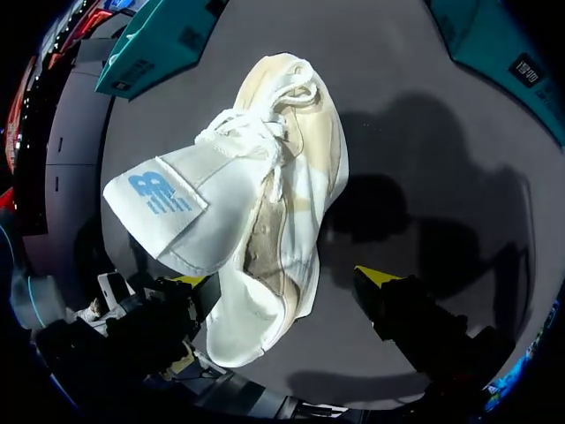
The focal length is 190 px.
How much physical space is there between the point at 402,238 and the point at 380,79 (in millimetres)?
171

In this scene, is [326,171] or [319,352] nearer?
[326,171]

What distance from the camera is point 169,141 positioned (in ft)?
0.896

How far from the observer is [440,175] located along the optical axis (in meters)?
0.139

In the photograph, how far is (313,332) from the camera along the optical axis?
0.201 metres

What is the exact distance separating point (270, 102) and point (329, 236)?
138 millimetres

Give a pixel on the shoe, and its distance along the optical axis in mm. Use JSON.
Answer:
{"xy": [274, 203], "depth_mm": 101}

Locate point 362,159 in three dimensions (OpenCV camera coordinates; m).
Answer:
(0.074, -0.043, 0.170)

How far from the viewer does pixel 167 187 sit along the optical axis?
0.205 feet

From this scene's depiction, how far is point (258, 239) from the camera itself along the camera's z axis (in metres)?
0.095

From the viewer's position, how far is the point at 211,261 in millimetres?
69

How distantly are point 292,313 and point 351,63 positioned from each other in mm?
253

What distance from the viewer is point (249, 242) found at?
0.300 feet

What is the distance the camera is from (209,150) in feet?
0.291

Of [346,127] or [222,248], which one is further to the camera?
[346,127]

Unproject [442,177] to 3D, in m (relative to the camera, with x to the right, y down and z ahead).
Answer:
(0.157, -0.026, 0.139)

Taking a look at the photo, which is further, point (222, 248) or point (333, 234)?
point (333, 234)

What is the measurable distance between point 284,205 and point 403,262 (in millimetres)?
147
